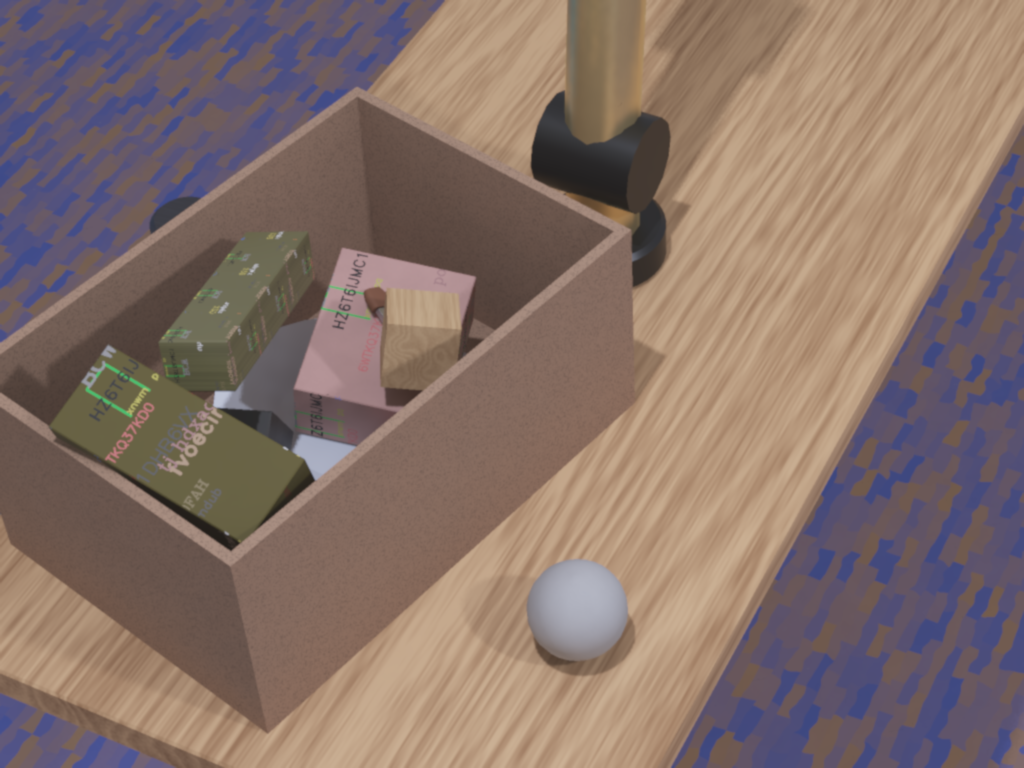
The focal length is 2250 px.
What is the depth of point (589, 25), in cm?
159.7
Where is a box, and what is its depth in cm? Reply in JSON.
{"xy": [180, 449], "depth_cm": 139.4}
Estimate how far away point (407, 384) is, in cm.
153.2
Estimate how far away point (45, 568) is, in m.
1.569
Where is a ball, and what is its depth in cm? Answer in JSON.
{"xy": [577, 609], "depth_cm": 144.5}
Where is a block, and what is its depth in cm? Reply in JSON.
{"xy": [418, 337], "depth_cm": 151.3}
